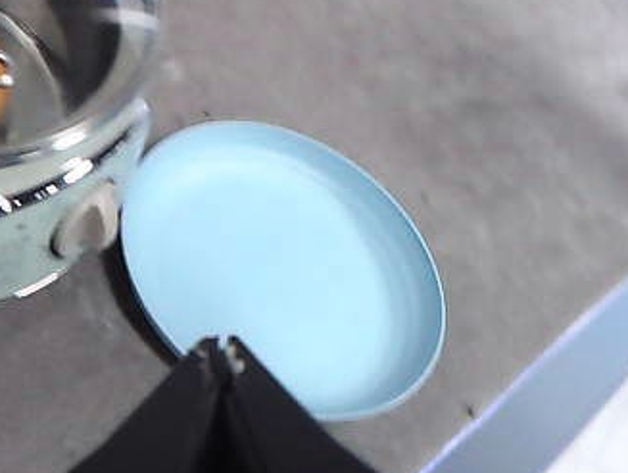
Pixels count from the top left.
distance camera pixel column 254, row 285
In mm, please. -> About 492 millimetres.
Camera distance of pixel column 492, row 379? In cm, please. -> About 53.9 centimetres.
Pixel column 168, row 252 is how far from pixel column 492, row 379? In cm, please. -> About 20.9 centimetres.
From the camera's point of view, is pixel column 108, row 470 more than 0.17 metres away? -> Nope.
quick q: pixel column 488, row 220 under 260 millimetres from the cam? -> Nope.
